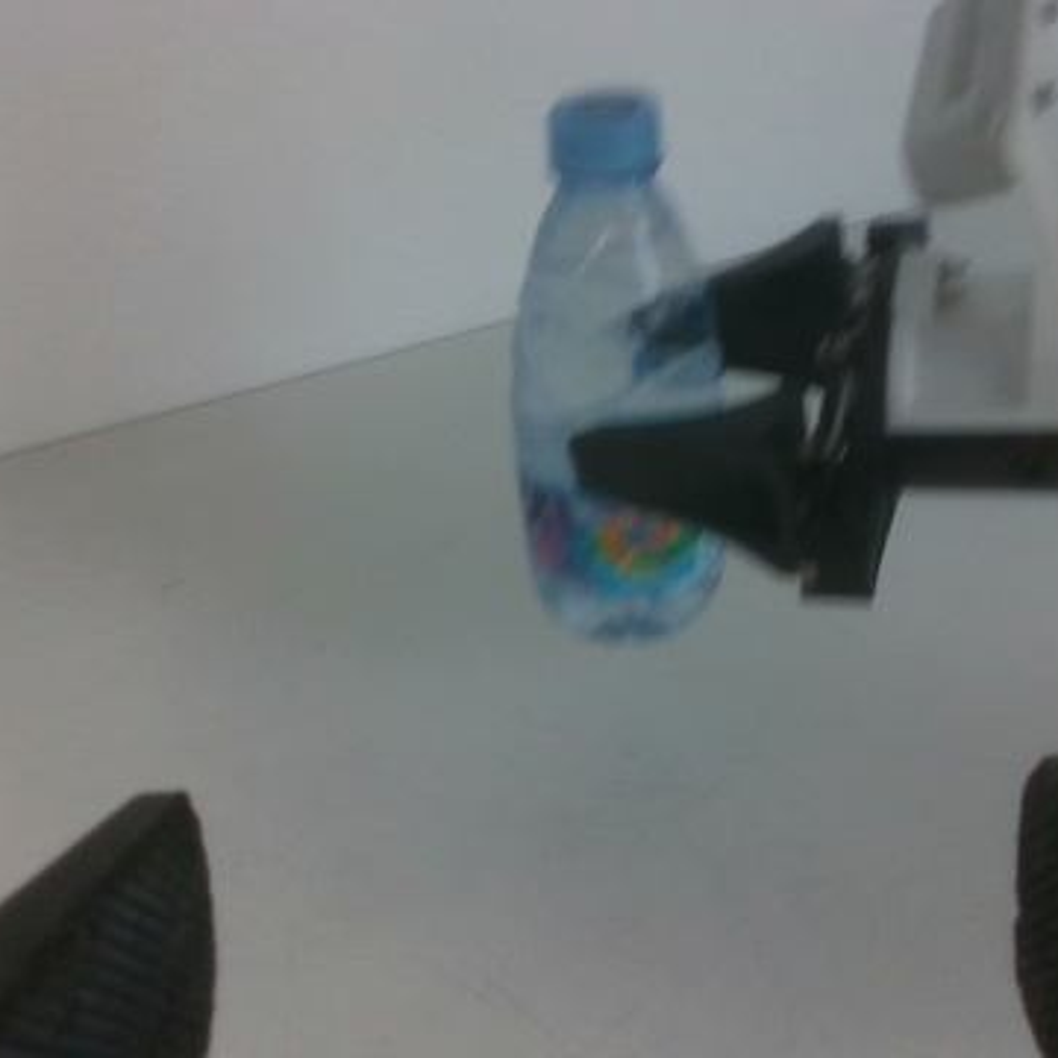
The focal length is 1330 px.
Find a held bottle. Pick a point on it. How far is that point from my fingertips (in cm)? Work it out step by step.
Where the fingertips would meet: at (630, 875), depth ~ 11.9 cm
Held bottle: at (615, 383), depth ~ 38.4 cm
Forward = object depth - fingertip depth = 38.4 - 11.9 = 26.5 cm
Right of the fingertips ~ 0.5 cm
Down from the fingertips ~ -7.3 cm
Distance = sqrt(forward**2 + right**2 + down**2) = sqrt(26.5**2 + 0.5**2 + (-7.3)**2) = 27.5 cm
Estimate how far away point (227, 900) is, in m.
0.452
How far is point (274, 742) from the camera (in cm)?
50.3
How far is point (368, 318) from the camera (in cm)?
67.0
